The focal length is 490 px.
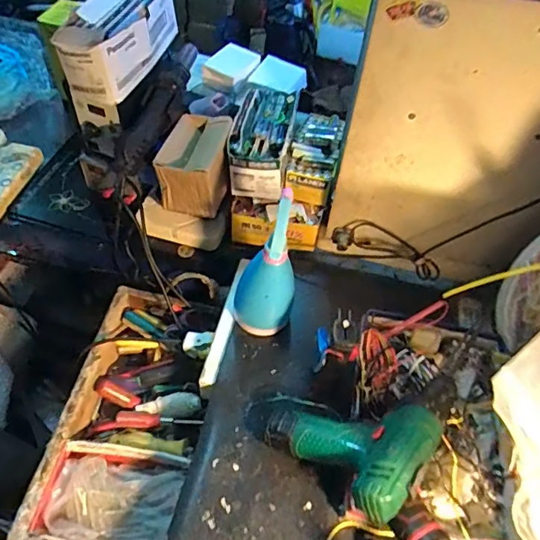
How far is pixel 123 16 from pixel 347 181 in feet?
1.252

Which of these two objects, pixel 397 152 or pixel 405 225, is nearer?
pixel 397 152

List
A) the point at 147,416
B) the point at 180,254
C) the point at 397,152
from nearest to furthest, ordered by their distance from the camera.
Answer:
the point at 397,152, the point at 147,416, the point at 180,254

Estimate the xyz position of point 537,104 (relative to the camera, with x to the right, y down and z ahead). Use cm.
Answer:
(30.5, -18.9, 55.7)

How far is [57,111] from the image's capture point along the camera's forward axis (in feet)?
3.352

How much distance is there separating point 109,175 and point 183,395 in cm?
38.2

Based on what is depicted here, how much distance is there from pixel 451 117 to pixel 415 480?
414 mm

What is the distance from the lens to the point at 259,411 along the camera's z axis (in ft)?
2.074

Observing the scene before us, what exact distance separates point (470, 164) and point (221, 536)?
54.3 centimetres

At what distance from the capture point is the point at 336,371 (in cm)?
65.8

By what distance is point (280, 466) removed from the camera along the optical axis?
59.4 centimetres

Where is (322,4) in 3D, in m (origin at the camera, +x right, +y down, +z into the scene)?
(0.227, -1.145, 2.109)

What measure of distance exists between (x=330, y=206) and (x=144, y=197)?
0.311 metres

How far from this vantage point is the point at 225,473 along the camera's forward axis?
1.917 feet

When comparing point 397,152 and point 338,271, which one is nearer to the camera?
point 397,152

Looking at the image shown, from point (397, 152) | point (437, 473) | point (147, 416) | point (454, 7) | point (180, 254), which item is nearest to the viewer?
point (454, 7)

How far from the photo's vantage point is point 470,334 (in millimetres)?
668

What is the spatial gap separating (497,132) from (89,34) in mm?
528

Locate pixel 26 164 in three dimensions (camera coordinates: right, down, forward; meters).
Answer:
(-0.426, -0.185, 0.854)

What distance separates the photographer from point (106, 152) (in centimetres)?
78.6

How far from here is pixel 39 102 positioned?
39.23 inches

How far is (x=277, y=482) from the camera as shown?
583 millimetres

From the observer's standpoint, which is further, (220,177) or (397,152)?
(220,177)
